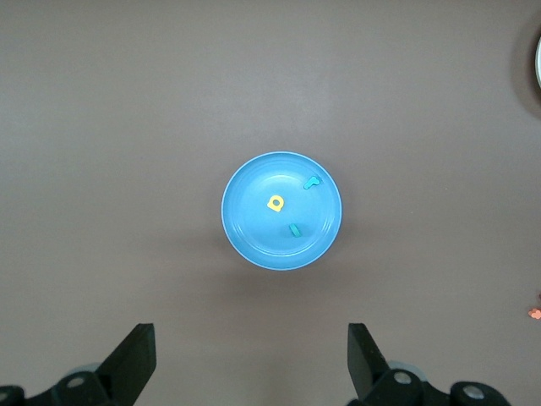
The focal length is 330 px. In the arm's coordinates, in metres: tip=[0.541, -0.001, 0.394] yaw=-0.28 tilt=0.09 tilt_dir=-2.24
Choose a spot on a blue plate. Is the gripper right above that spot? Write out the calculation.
Blue plate: at (246, 229)
Spot straight below the gripper: (274, 204)
Gap right in the picture ≈ -0.049 m
Gap up in the picture ≈ -0.042 m
Picture right, in the arm's axes = (cos(yaw), sin(yaw)) = (cos(-0.28), sin(-0.28)) = (0.961, -0.276)
Picture up, in the arm's axes = (-sin(yaw), cos(yaw)) = (0.276, 0.961)
Move = gap right * picture right + gap up * picture up = -0.049 * (0.961, -0.276) + (-0.042) * (0.276, 0.961) = (-0.059, -0.027) m
Target = tip + move = (0.541, -0.001) + (-0.059, -0.027) = (0.482, -0.028) m
Length of the move = sqrt((-0.059)^2 + (-0.027)^2) = 0.065 m
Lined up (within 0.02 m)? 0.065 >= 0.02, so no
